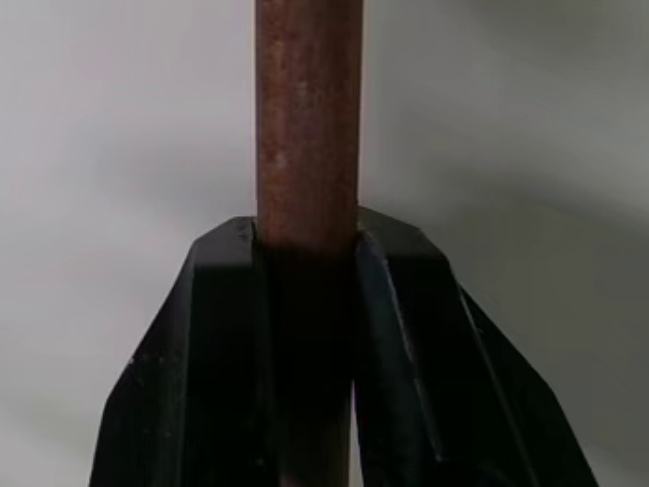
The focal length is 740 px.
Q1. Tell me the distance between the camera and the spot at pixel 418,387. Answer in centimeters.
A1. 6.7 cm, roughly.

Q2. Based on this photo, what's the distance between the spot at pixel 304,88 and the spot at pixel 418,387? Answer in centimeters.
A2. Somewhere around 3.1 cm.

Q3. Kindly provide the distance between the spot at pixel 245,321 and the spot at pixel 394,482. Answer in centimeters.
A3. 2.0 cm

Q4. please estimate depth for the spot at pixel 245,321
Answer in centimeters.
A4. Its depth is about 6.9 cm.

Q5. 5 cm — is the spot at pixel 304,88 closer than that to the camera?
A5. nope

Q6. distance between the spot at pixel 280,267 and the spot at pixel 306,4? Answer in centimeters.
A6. Roughly 2.8 cm in a straight line.

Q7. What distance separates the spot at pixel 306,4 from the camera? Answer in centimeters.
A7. Roughly 7.4 cm from the viewpoint.

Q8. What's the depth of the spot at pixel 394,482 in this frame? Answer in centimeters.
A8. The camera is 7.1 cm from the spot at pixel 394,482.

